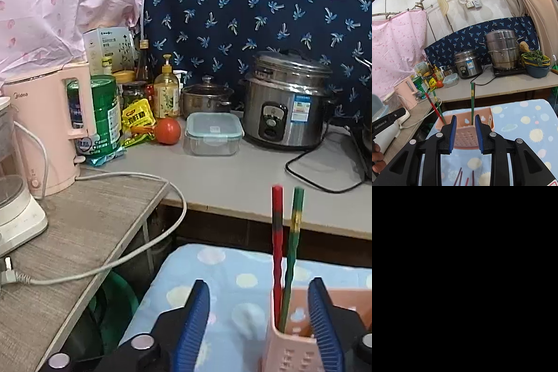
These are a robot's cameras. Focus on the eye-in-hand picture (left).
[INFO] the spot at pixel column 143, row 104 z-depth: 87.7 cm.
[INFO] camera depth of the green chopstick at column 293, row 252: 24.0 cm.
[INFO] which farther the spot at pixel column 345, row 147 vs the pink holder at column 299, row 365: The spot at pixel column 345, row 147.
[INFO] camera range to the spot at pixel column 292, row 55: 73.4 cm.
